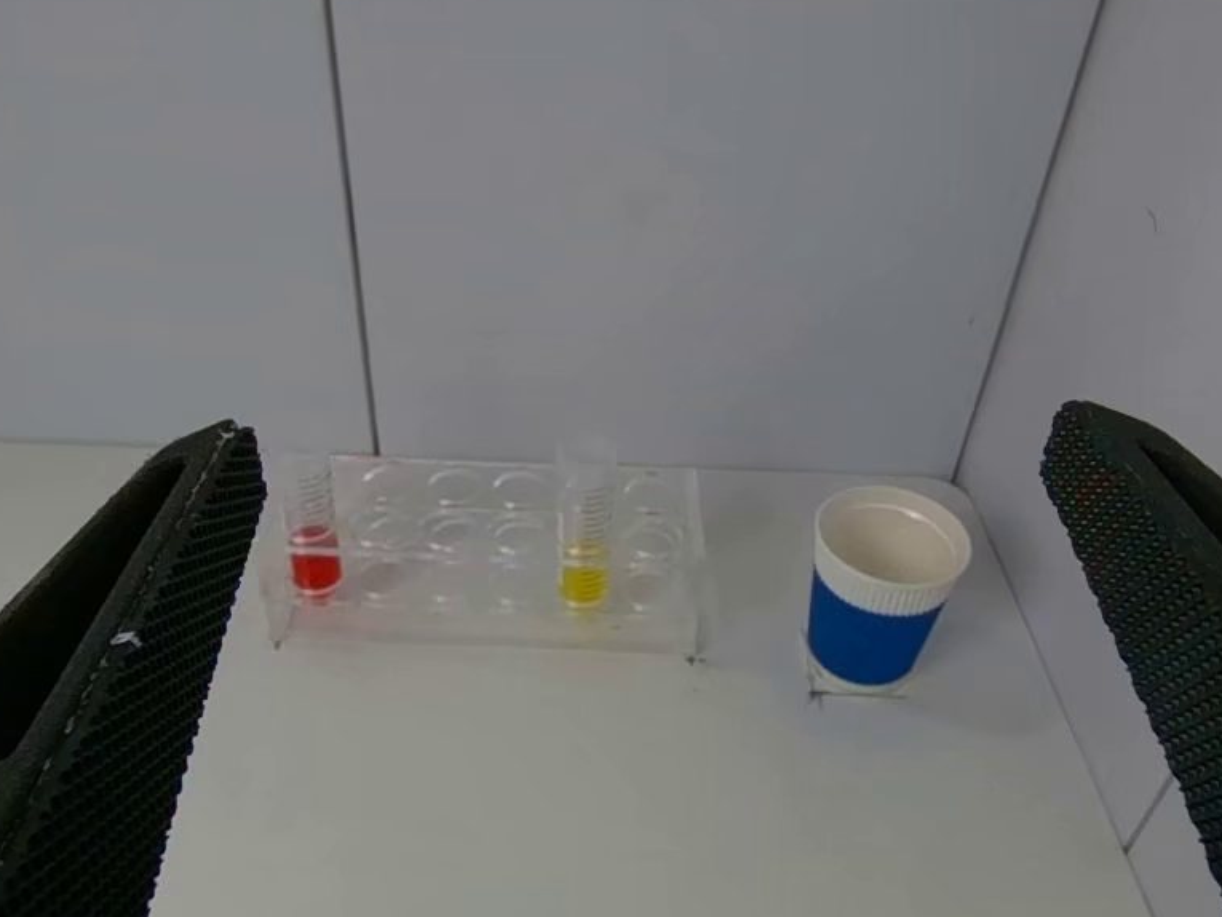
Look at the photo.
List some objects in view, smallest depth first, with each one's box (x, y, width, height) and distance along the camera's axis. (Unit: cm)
- blue and white cup: [807, 486, 164, 207]; 54.0 cm
- tube with red liquid: [283, 454, 60, 145]; 55.8 cm
- tube with yellow liquid: [557, 436, 60, 176]; 71.1 cm

